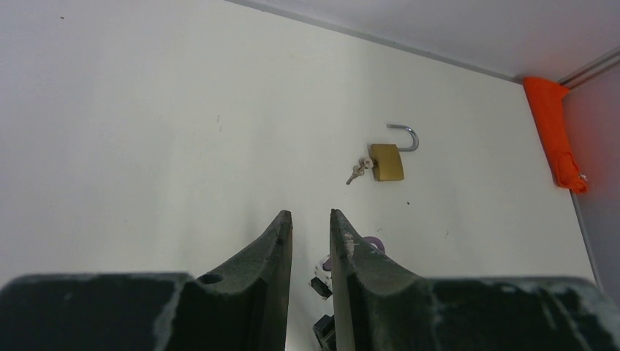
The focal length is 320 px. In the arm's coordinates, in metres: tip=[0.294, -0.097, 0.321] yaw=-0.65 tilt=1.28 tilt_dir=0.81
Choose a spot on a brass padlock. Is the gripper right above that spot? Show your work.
Brass padlock: at (388, 171)
Spot straight below the gripper: (237, 272)
Error right in the image ≈ 0.239 m
Error up in the image ≈ 0.169 m
Image right, in the arm's axes = (cos(yaw), sin(yaw)) = (cos(-0.65), sin(-0.65)) = (0.796, -0.605)
Image up, in the arm's axes = (-sin(yaw), cos(yaw)) = (0.605, 0.796)
Move = error right × image right + error up × image up = 0.239 × (0.796, -0.605) + 0.169 × (0.605, 0.796) = (0.292, -0.010) m
New position = tip + move = (0.294, -0.097) + (0.292, -0.010) = (0.586, -0.107) m
Length of the move = √(0.292² + (-0.010)²) = 0.292 m
Lined up (within 0.02 m)? 0.292 ≥ 0.02, so no
